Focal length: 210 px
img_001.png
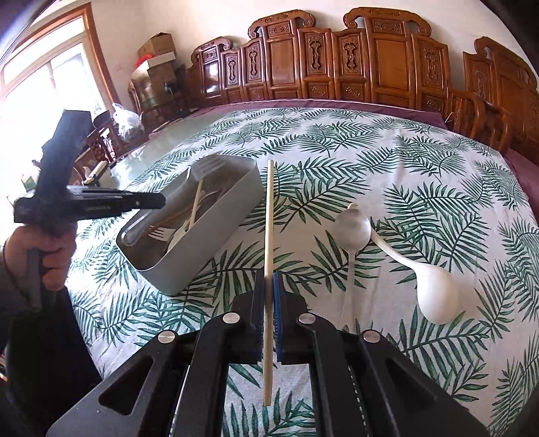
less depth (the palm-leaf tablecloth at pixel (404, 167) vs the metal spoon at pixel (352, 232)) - the metal spoon
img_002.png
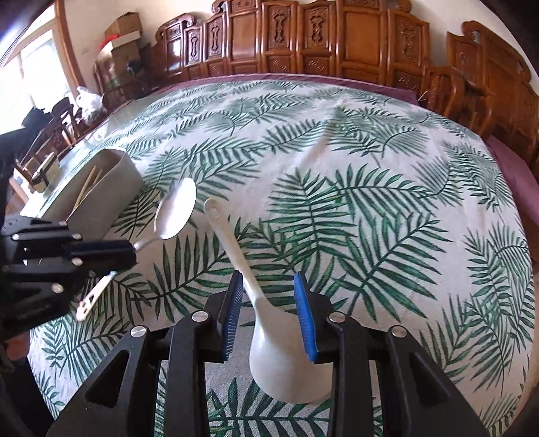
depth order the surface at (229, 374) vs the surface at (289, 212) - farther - the surface at (289, 212)
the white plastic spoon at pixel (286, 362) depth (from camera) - 10.7 centimetres
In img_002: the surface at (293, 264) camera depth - 15.1 centimetres
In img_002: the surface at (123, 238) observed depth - 18.8 centimetres
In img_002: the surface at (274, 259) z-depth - 15.6 centimetres
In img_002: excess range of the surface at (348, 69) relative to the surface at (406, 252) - 62.8 centimetres
